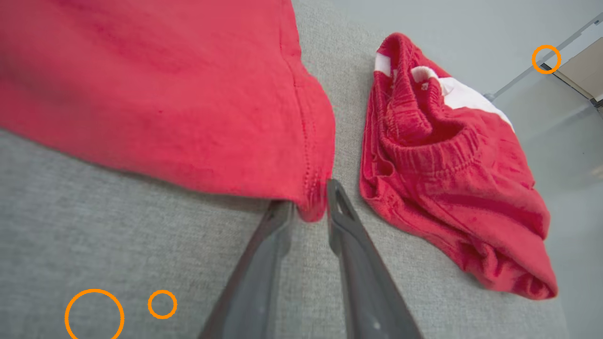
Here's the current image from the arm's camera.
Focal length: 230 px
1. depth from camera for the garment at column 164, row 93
It's about 10.4 cm away.
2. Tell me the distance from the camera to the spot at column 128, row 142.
Looks like 9.3 cm.
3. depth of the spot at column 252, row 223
I'd say 10.9 cm.
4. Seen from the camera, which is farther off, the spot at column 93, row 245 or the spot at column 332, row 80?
the spot at column 332, row 80
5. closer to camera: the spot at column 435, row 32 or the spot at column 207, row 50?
Looks like the spot at column 207, row 50.
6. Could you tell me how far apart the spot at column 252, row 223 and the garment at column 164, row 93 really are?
I'd say 7.1 cm.
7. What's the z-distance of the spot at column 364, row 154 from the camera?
Around 15.0 cm.
